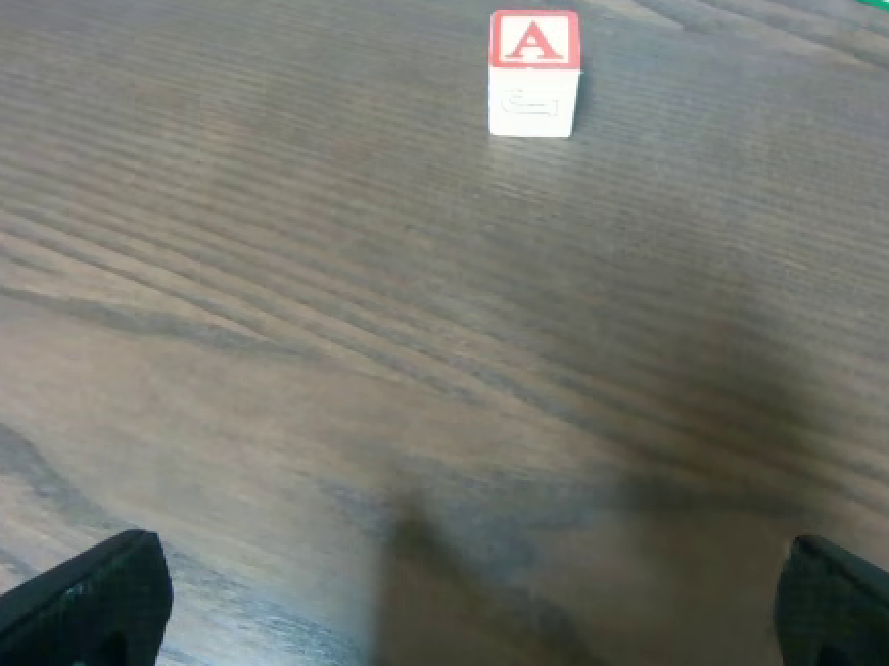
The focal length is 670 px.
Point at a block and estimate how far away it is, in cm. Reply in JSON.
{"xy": [532, 35], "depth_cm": 22.2}
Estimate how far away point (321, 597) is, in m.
0.171
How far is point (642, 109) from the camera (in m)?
0.246
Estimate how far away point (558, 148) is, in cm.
23.8
